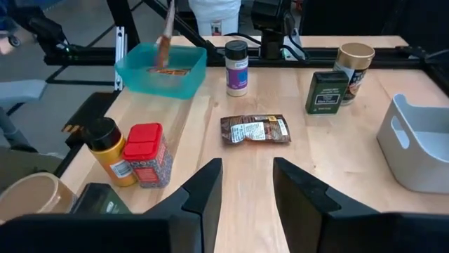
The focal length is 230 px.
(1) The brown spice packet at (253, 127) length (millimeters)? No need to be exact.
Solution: approximately 122 millimeters
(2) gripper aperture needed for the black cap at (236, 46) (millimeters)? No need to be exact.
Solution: approximately 42 millimeters
